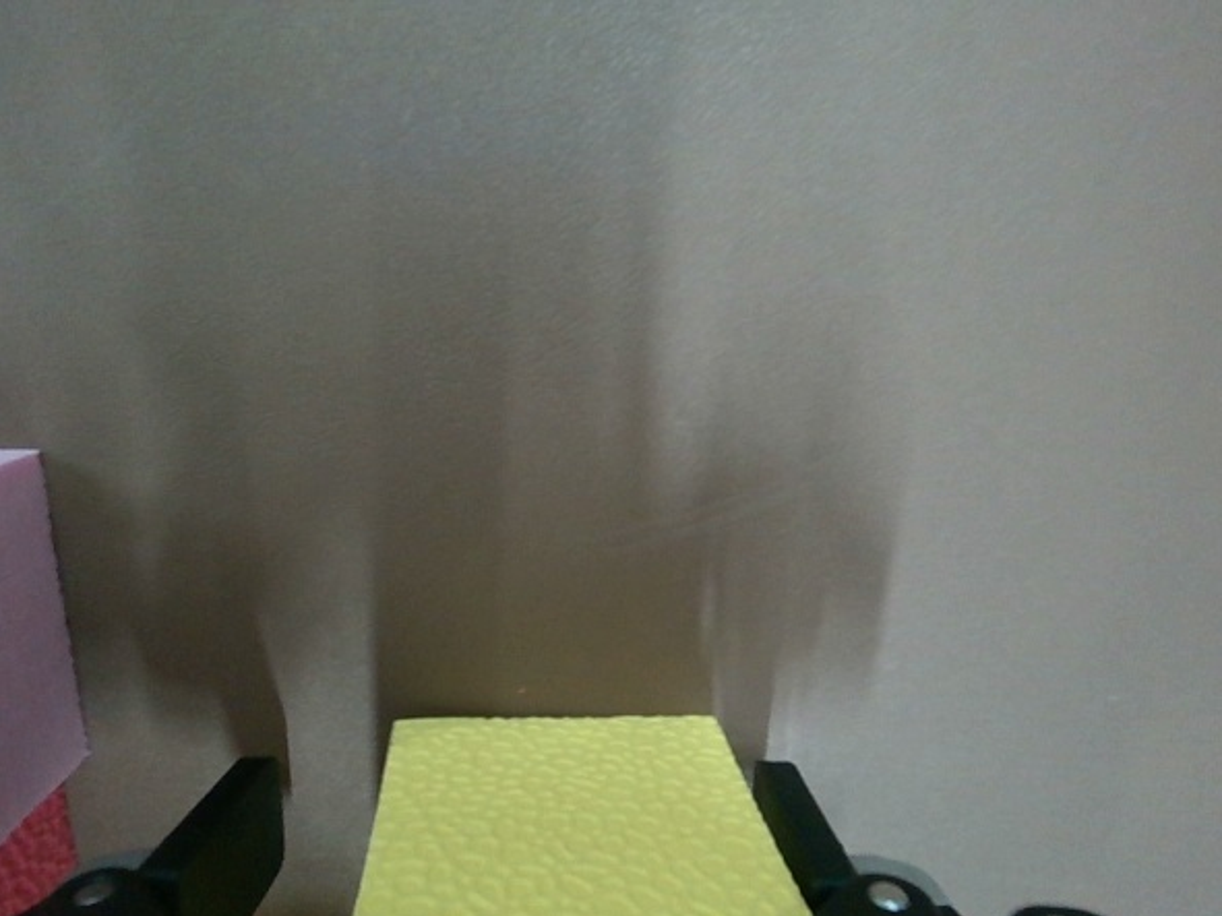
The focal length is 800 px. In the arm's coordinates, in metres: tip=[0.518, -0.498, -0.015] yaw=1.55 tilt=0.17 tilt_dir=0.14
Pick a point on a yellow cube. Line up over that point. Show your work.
Yellow cube: pixel (571, 848)
Where the gripper would land: (516, 808)
Gap right in the picture ≈ 0.009 m
Gap up in the picture ≈ 0.024 m (measured parallel to the ground, though from here the point appears below the landing spot)
Picture right, in the arm's axes = (cos(yaw), sin(yaw)) = (cos(1.55), sin(1.55)) = (0.021, 1.000)
Picture up, in the arm's axes = (-sin(yaw), cos(yaw)) = (-1.000, 0.021)
Move = gap right * picture right + gap up * picture up = 0.009 * (0.021, 1.000) + 0.024 * (-1.000, 0.021) = (-0.024, 0.010) m
New position = tip + move = (0.518, -0.498) + (-0.024, 0.010) = (0.494, -0.488) m
Distance to move = sqrt((-0.024)^2 + 0.010^2) = 0.026 m
Lined up before moving (within 0.02 m)? 0.026 >= 0.02, so no
